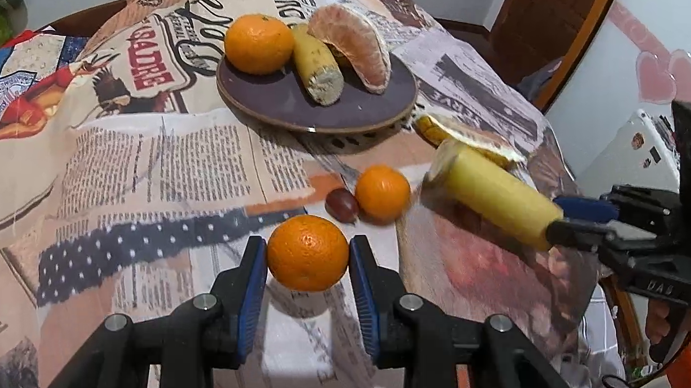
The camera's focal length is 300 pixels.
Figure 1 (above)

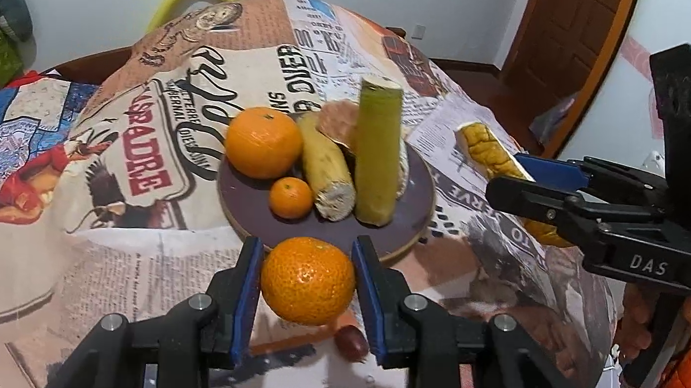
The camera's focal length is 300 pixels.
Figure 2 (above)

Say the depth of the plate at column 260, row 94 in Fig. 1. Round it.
11 inches.

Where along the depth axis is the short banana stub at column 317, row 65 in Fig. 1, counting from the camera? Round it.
It's roughly 10 inches from the lens.

